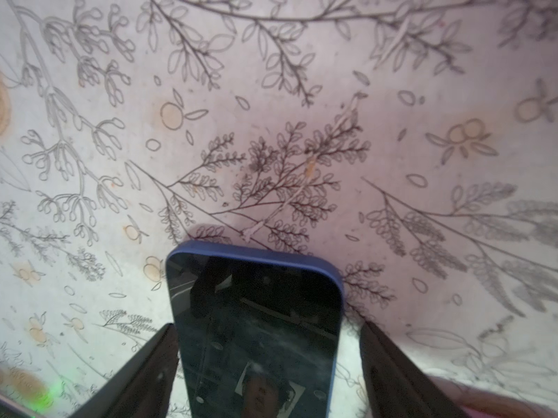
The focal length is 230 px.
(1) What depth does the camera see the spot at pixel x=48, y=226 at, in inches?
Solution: Depth: 5 in.
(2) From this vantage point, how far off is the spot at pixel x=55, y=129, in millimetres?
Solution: Approximately 95 mm.
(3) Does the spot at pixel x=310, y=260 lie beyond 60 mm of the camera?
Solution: Yes.
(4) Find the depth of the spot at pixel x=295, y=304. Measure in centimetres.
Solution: About 9 cm from the camera.
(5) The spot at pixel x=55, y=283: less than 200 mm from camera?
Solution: Yes.
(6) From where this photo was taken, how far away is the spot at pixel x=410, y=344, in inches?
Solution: The depth is 4 in.
